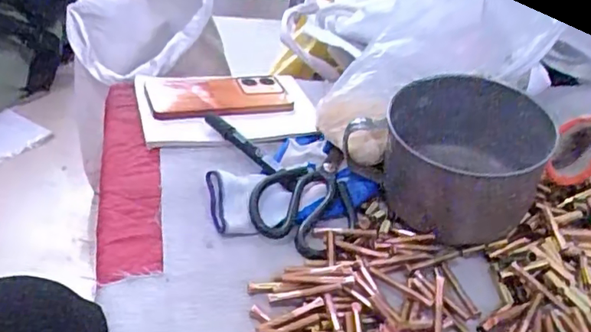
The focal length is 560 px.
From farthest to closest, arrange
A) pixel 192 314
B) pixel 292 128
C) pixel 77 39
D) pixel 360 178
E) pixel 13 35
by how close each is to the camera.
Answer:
pixel 13 35 → pixel 77 39 → pixel 292 128 → pixel 360 178 → pixel 192 314

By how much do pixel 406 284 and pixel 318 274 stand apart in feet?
0.240

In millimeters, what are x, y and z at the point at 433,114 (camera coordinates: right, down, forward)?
(131, -49, 530)

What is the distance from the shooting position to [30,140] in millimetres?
1182

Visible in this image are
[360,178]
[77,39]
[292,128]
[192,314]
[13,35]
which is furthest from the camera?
[13,35]

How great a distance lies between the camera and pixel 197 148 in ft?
1.848

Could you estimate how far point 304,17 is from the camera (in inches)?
33.33

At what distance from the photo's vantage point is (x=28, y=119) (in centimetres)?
120.3

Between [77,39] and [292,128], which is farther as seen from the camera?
[77,39]

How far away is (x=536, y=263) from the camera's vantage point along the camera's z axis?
457 millimetres

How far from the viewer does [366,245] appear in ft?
1.554

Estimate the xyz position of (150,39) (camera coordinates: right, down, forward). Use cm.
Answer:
(-25.9, -22.6, 99.8)

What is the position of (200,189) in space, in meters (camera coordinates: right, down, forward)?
(-0.087, 0.021, 0.513)

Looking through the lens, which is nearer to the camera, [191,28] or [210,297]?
[210,297]

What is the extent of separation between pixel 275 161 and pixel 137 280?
0.626 ft

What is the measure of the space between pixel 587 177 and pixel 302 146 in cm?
27.4

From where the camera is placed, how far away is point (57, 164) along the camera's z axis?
46.04 inches

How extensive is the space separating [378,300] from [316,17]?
51.1 cm

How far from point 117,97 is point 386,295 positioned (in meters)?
0.358

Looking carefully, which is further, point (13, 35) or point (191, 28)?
point (13, 35)

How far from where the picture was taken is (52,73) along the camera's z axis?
1.300 meters

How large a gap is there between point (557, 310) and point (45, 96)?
115.1 cm

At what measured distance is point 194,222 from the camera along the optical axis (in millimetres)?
484
